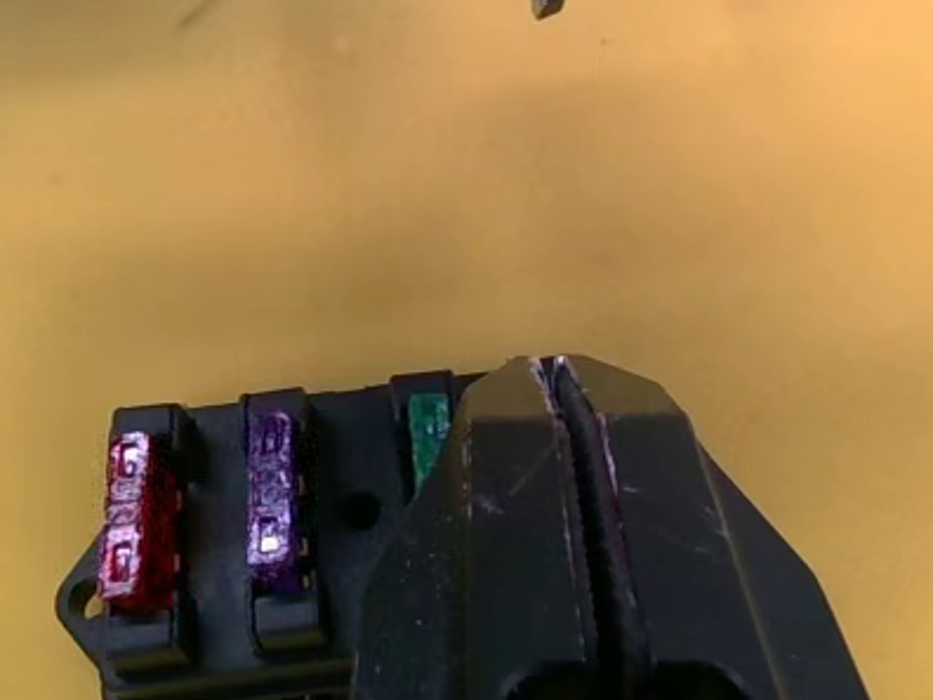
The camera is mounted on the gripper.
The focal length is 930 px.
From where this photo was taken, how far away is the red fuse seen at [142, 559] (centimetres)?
Roughly 10 cm.
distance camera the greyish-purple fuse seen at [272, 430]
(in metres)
Roughly 0.11 m.
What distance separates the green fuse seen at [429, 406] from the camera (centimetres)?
Roughly 11 cm.
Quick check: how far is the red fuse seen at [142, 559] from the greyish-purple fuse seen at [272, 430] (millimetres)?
Roughly 20 mm.
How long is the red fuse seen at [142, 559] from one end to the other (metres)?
Roughly 0.02 m.
